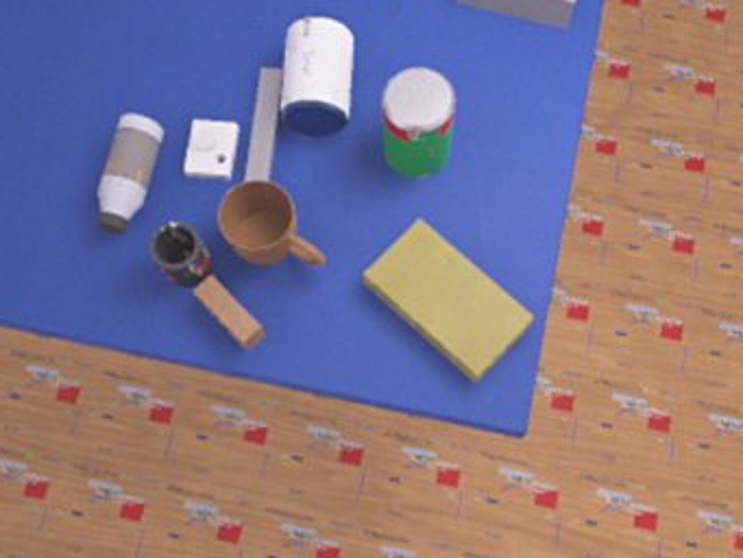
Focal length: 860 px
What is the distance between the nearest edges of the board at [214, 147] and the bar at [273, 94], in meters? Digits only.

0.02

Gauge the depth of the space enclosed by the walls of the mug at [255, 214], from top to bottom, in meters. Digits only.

0.06

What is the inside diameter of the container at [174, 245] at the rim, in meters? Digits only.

0.04

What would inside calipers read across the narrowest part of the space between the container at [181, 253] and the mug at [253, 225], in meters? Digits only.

0.02

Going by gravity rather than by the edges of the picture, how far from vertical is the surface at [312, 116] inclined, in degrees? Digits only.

1

